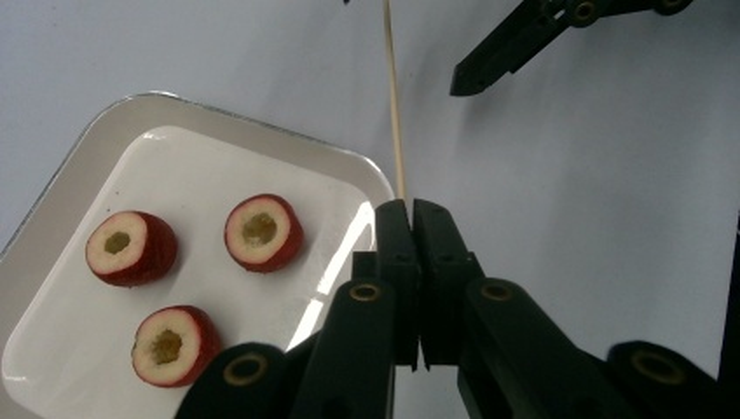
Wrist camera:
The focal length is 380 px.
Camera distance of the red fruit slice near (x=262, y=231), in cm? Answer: 15 cm
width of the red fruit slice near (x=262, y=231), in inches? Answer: 1 in
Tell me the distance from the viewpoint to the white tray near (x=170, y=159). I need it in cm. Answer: 18 cm
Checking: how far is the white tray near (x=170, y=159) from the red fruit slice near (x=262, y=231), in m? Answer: 0.07 m
